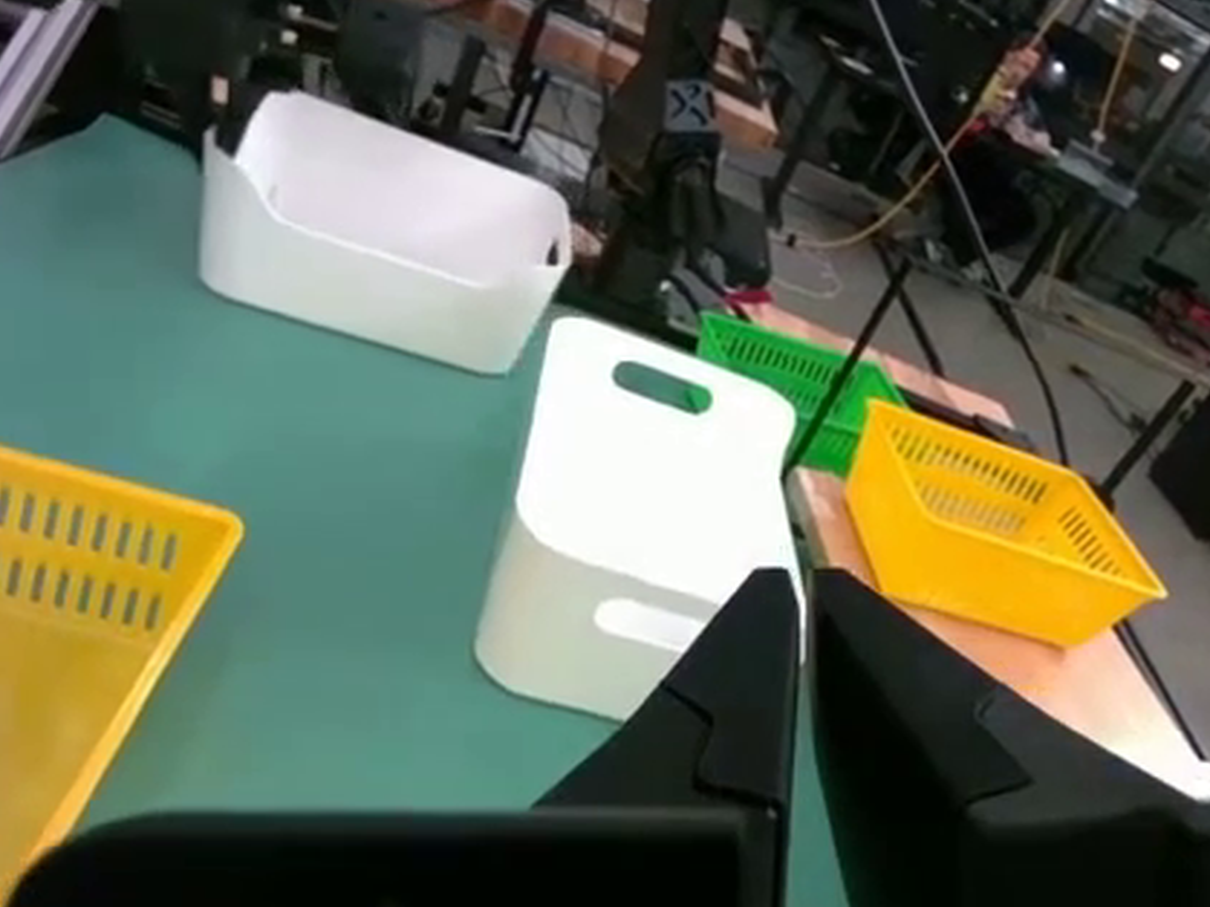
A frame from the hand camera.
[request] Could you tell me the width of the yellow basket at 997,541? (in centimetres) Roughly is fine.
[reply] 16 cm
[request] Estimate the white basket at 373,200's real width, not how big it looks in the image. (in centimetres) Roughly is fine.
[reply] 18 cm
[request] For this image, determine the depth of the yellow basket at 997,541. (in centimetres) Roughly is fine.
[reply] 44 cm
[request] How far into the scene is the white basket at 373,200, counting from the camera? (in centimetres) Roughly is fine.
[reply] 58 cm
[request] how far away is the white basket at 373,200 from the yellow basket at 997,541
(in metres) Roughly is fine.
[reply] 0.42 m
